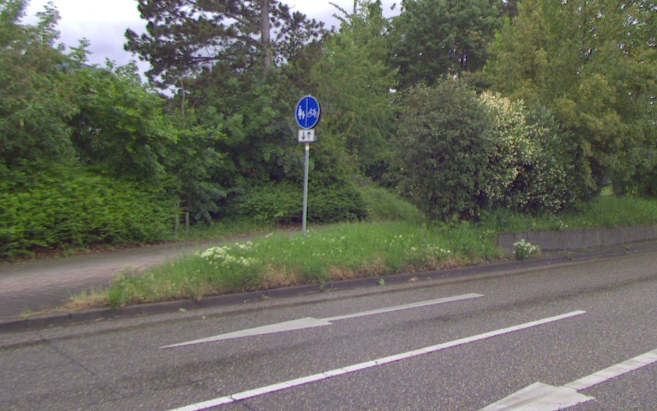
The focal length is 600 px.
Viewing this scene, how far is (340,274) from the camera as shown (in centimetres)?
969

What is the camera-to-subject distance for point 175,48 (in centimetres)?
2315

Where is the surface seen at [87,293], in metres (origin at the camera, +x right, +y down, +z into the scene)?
(-3.00, 1.05, 7.90)

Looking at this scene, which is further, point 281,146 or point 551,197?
point 281,146

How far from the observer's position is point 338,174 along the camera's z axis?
21.5m

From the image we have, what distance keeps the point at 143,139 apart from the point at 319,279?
6951 millimetres

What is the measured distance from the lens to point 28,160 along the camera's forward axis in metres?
12.4

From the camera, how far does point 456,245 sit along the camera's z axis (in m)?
11.6

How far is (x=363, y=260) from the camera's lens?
1008 cm

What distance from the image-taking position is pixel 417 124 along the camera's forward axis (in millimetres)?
12953

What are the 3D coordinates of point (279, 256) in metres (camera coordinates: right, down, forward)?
(-0.74, 0.75, 9.41)

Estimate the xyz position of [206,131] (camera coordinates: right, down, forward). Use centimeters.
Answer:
(-314, -186, 1593)

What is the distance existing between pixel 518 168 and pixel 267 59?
11.6 metres

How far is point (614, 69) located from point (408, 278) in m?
9.14

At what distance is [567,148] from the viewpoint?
47.8ft

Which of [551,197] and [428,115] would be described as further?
[551,197]

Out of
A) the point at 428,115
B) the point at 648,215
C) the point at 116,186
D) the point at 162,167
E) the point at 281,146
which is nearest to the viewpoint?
the point at 428,115

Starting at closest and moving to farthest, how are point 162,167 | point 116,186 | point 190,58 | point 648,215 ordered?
1. point 116,186
2. point 162,167
3. point 648,215
4. point 190,58

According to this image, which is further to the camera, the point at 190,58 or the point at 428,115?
the point at 190,58

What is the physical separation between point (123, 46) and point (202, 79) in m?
5.13

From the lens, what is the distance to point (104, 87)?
14.0 meters

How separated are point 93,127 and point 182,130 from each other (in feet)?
6.80

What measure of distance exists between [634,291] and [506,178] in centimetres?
489
